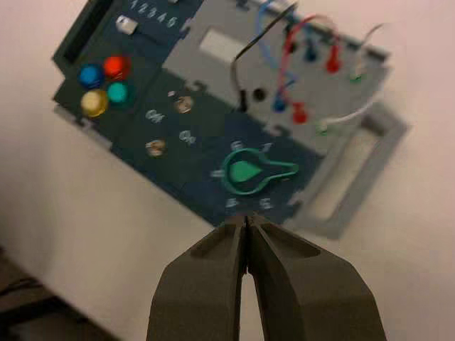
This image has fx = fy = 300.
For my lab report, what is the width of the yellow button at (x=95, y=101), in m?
0.032 m
